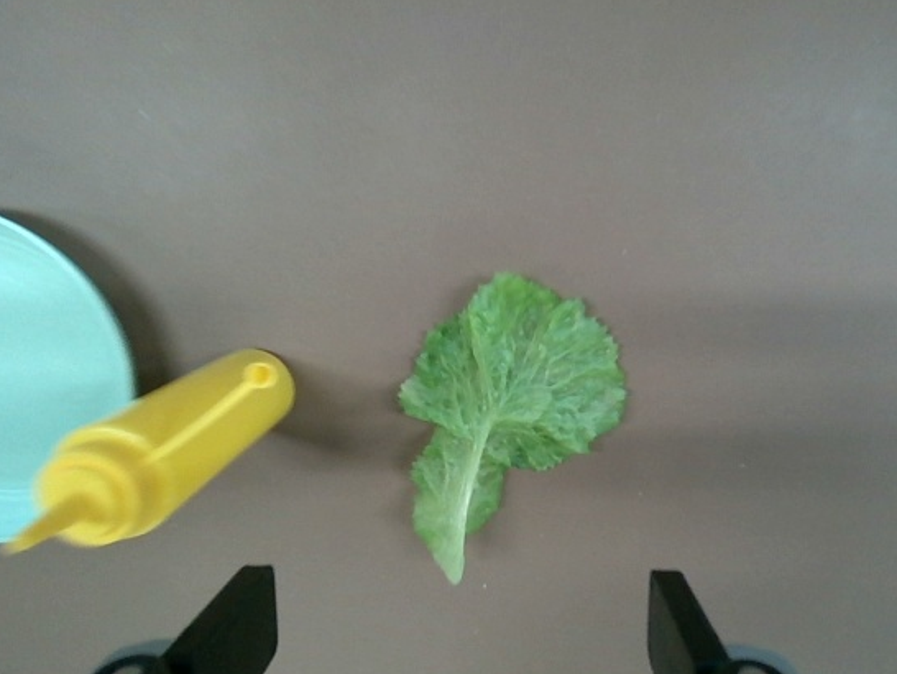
Query: Suppose the photo fades out column by column, beginning on the left. Is the mint-green plate at 55,354 gone before the middle of the picture?
Result: yes
Query: Which statement about distance from the camera is false: the leaf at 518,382 is nearer or the yellow mustard bottle at 124,472 is nearer?
Result: the leaf is nearer
Query: Suppose the mint-green plate at 55,354 gets flicked horizontally so it leaves the picture as soon as possible. Does it go right or left?
Result: left
Query: To widen the gap between the leaf and the yellow mustard bottle at 124,472 by nudging only the yellow mustard bottle at 124,472, which side of the yellow mustard bottle at 124,472 do you touch, right or left, in the camera's view?
Result: right
Query: Subtracting the camera distance of the yellow mustard bottle at 124,472 from that of the leaf, is the result positive or negative?
Result: positive
Query: If the yellow mustard bottle at 124,472 were moved to the other side of the leaf, which way would it travel in the picture, right or left?
Result: right
